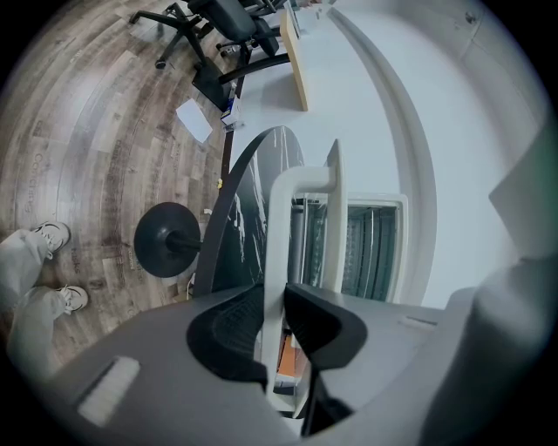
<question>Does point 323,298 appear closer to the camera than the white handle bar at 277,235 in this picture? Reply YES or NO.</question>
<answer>YES</answer>
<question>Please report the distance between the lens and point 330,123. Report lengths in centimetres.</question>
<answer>Approximately 77.4 cm</answer>
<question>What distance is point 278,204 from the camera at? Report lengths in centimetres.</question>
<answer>Approximately 10.2 cm</answer>
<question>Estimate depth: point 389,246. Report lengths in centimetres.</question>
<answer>Approximately 26.3 cm</answer>
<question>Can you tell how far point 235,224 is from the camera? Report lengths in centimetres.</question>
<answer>Approximately 9.0 cm</answer>
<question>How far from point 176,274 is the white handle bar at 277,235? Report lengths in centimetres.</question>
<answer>Approximately 83.3 cm</answer>
